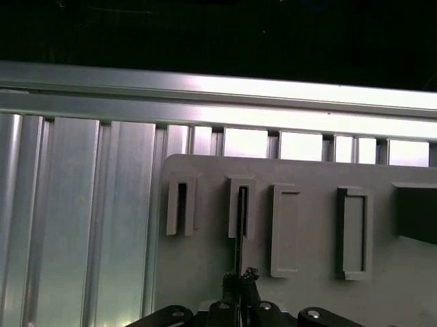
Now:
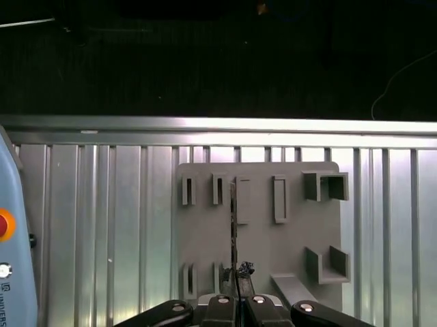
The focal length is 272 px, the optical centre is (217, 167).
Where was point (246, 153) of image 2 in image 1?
[289, 143]
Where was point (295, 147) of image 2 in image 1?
[378, 138]
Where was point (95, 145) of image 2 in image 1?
[17, 115]
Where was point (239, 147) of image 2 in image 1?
[277, 132]
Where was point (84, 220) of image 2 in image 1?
out of view
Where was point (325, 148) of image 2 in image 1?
[430, 142]
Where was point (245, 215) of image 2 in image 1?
[287, 261]
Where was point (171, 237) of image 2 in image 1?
[143, 291]
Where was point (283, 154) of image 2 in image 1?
[354, 149]
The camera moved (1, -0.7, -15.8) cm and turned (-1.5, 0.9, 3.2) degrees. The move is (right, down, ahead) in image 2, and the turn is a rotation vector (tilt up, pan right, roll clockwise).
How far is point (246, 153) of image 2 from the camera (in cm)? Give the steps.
Match in image 1: (289, 143)
Lens distortion: small
Corrected for the turn = (289, 143) rotated by (1.5, -0.9, -3.2) degrees = (283, 132)
Shift in x = 283 - 246 = 37 px
Pixels from centre = 283 - 217 = 66 px
Depth = (focal length × move right - pixels from centre × move ahead) / shift = (272 × 1 - 66 × (-15.8)) / 37 = (272 - (-1042.8)) / 37 = 1314.8 / 37 = 35.5 cm
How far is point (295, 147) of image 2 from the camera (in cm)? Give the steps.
Match in image 1: (378, 138)
Lens distortion: small
Corrected for the turn = (378, 138) rotated by (1.5, -0.9, -3.2) degrees = (371, 122)
Shift in x = 371 - 295 = 76 px
Pixels from centre = 371 - 217 = 154 px
Depth = (focal length × move right - pixels from centre × move ahead) / shift = (272 × 1 - 154 × (-15.8)) / 76 = (272 - (-2433.2)) / 76 = 2705.2 / 76 = 35.6 cm
